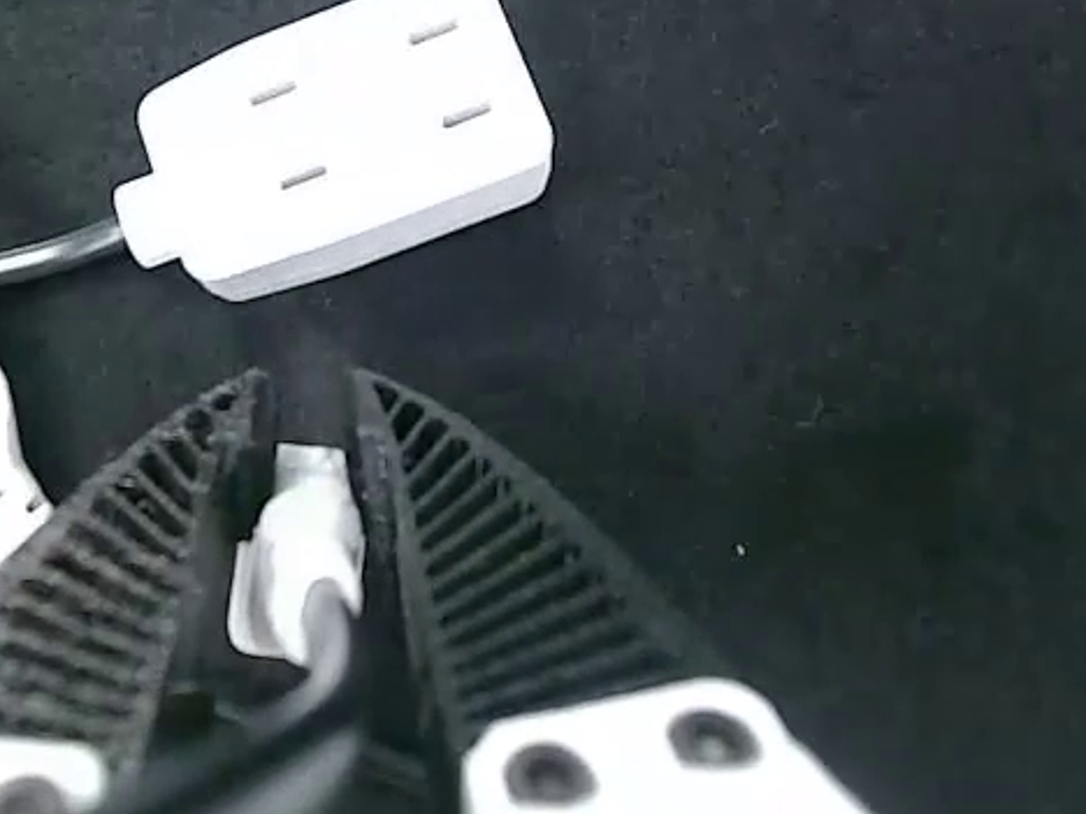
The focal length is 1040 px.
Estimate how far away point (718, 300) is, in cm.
15.6
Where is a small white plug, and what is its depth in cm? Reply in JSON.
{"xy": [293, 543], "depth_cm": 11.9}
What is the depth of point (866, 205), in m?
0.160
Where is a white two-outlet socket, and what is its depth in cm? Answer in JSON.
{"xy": [344, 137], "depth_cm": 14.0}
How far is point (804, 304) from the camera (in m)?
0.157
